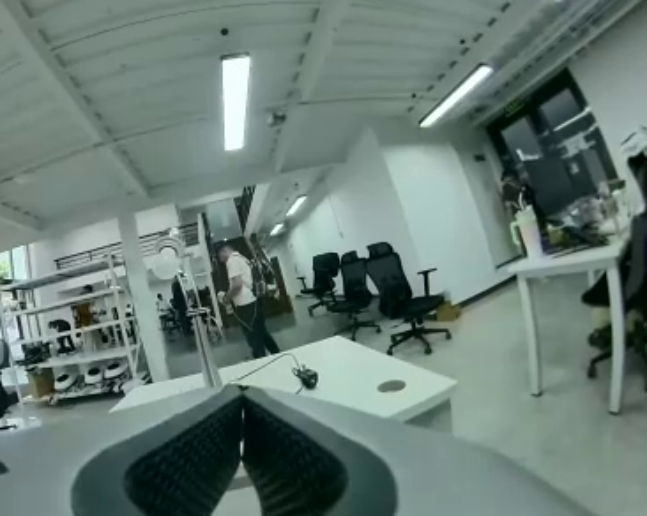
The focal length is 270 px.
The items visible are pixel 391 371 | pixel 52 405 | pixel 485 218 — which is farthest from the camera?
pixel 485 218

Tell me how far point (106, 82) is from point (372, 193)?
3630 mm

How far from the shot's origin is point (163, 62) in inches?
61.27

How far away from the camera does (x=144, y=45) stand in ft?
4.332

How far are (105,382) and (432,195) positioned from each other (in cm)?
519.6

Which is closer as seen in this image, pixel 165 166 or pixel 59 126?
pixel 59 126

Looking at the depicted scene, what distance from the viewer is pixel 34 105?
1.146m

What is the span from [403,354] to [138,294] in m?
3.504

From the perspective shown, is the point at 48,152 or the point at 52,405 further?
the point at 52,405

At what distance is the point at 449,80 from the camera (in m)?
3.108

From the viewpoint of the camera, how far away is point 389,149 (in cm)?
376.1

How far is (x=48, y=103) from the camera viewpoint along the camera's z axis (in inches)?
48.40

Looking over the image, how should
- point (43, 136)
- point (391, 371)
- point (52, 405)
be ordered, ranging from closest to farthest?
point (391, 371) → point (43, 136) → point (52, 405)

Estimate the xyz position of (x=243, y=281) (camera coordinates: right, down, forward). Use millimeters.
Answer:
(-813, 249, 2638)

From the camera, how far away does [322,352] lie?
86.0 centimetres

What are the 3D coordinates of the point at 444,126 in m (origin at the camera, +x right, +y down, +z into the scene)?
(2.099, -2.129, 4.255)

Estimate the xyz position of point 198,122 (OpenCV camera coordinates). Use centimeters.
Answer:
(-127.5, -150.0, 248.0)

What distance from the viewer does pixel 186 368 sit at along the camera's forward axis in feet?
11.450

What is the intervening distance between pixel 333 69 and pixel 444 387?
9.682 ft

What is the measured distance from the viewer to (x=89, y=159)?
2.132 m

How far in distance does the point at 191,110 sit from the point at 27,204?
9.169 ft

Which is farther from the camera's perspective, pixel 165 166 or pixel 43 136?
pixel 165 166

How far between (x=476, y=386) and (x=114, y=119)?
3.789 meters
